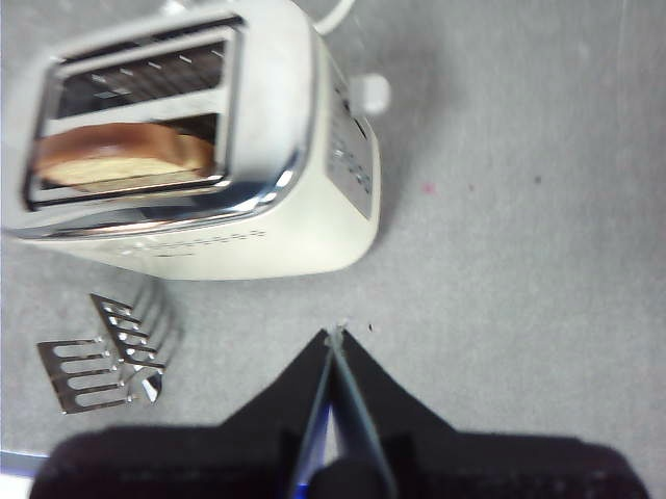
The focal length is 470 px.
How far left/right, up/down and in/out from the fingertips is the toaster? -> 5.8 centimetres left; 6.7 centimetres up; 18.2 centimetres forward
